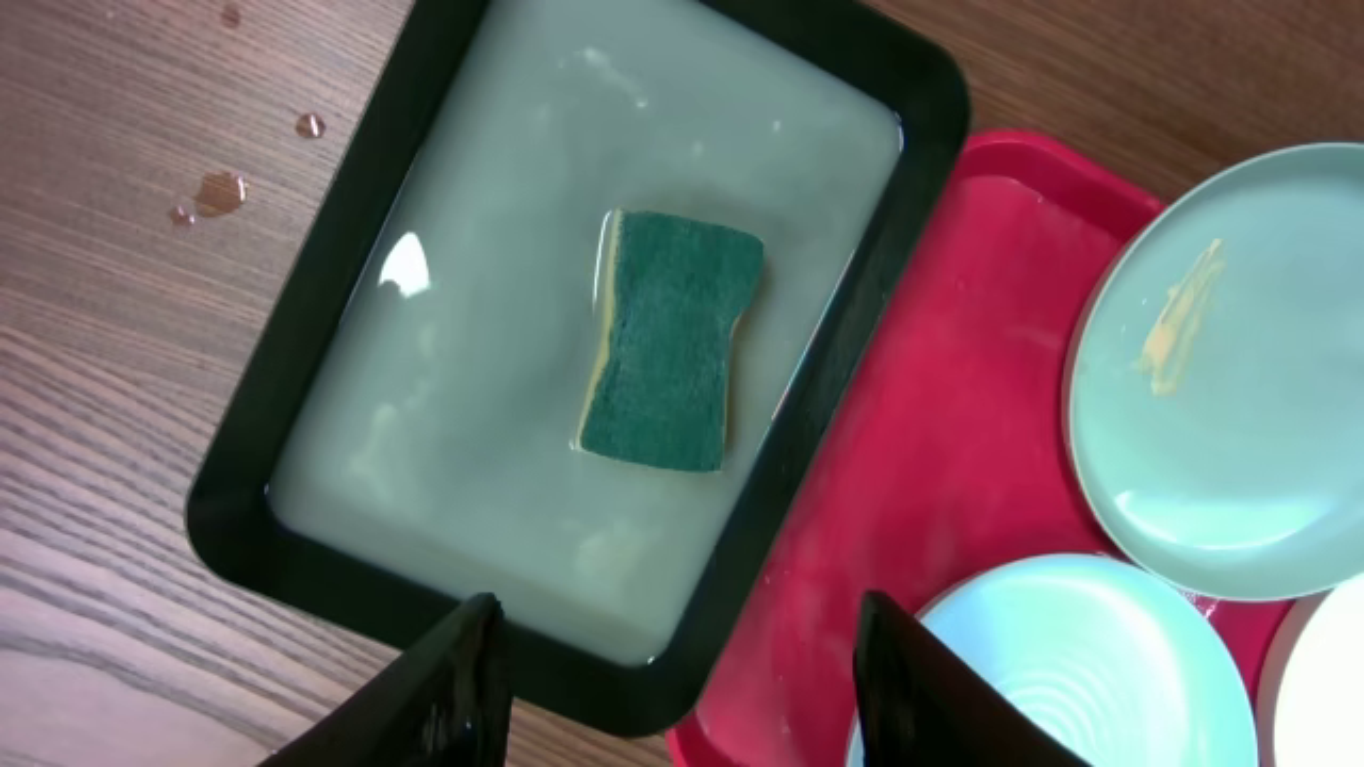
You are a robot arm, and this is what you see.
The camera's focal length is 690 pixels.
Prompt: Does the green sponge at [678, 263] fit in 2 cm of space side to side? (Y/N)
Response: N

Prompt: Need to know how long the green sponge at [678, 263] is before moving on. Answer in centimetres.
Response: around 8.8 cm

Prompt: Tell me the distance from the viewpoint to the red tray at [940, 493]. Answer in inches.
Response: around 11.6 in

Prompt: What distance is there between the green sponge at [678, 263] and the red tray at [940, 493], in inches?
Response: around 5.9 in

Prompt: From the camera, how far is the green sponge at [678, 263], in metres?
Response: around 0.247 m

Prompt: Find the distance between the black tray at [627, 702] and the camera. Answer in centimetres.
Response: around 26.5 cm

